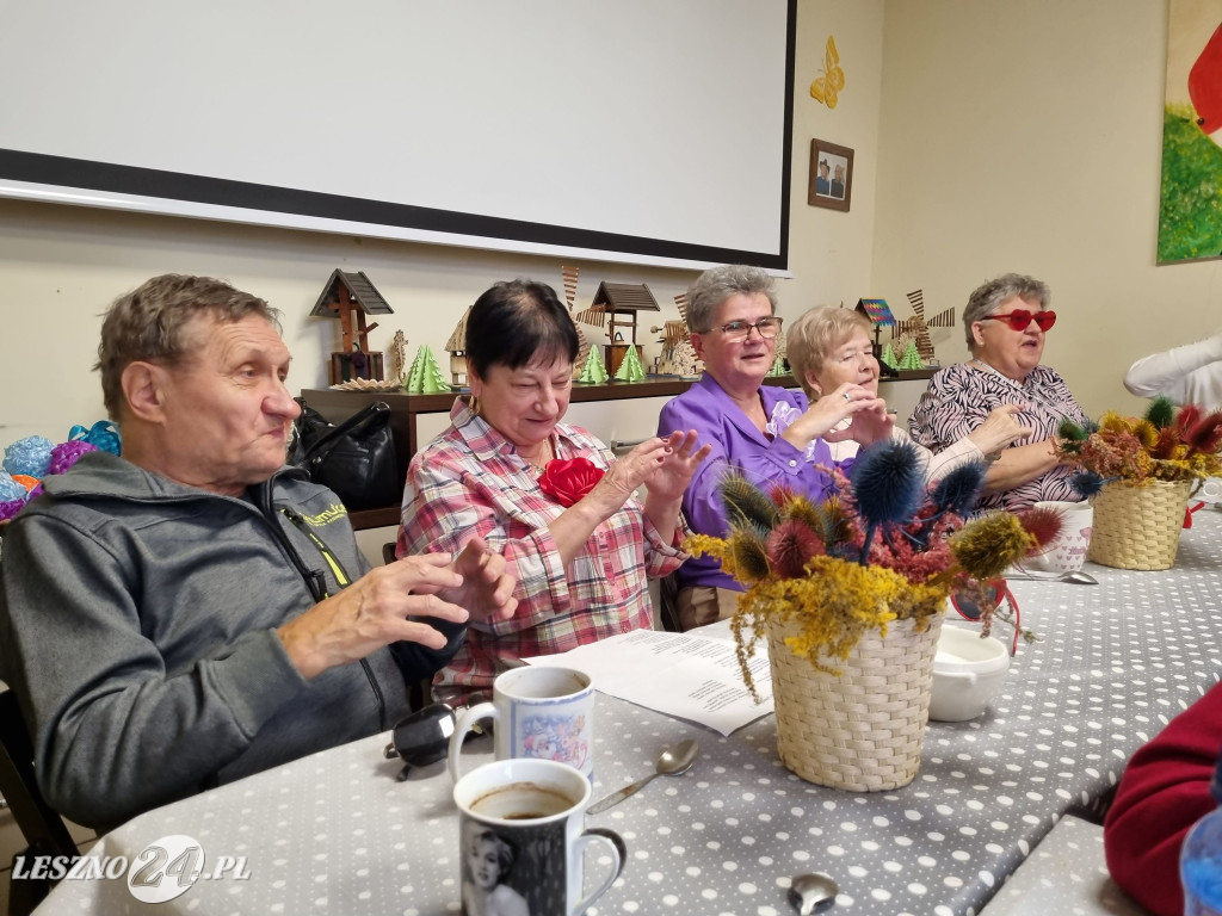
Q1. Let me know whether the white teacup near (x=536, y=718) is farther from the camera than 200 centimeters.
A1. No

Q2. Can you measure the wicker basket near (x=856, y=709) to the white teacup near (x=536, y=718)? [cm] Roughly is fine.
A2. 27 centimeters

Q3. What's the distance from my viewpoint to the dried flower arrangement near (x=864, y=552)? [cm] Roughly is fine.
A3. 89 centimeters

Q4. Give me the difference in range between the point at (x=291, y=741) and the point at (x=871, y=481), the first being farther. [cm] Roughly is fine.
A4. 34 centimeters

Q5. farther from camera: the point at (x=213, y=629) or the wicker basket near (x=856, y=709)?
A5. The point at (x=213, y=629)

